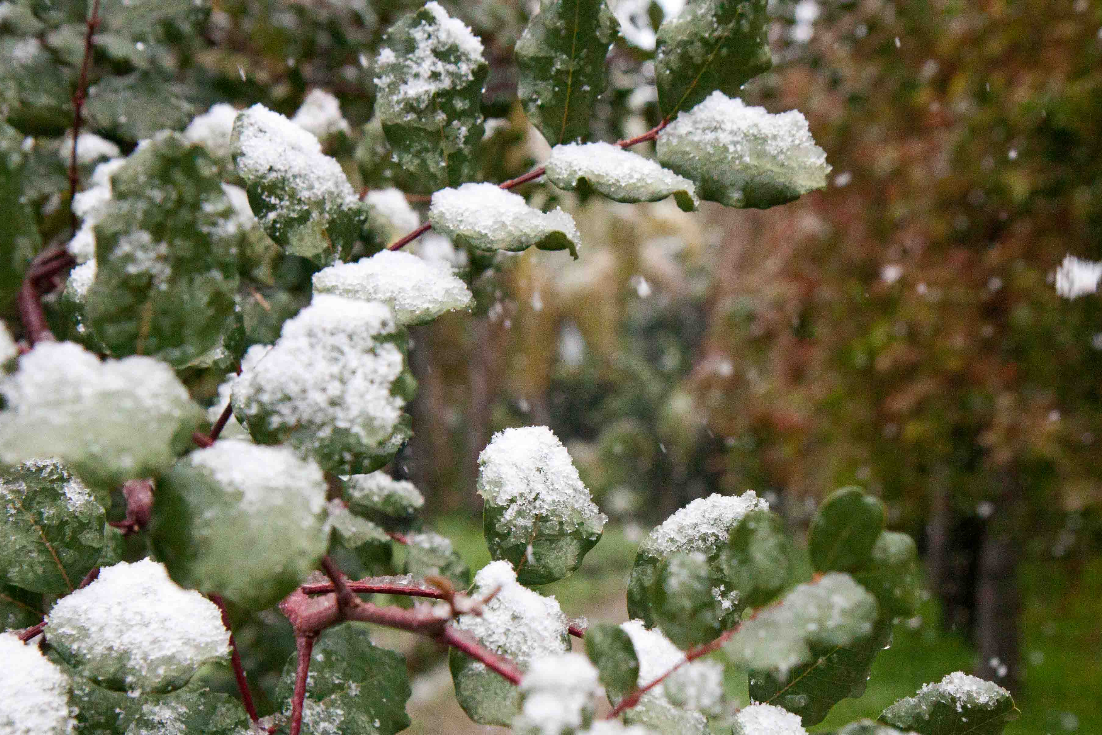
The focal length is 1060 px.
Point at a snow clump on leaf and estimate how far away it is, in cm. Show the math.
Location: (137, 629)
Edge pixels: (46, 621), (228, 636)
Span in pixels = √((228 − 46)² + (636 − 621)²) = 183 px
Real span ≈ 4.8 cm
Depth = focal length × real span ÷ span in pixels = 1060 × 4.8 ÷ 183 = 27.8 cm
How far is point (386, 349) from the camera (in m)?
0.234
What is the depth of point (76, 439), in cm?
20.0
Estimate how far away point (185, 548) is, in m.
0.212
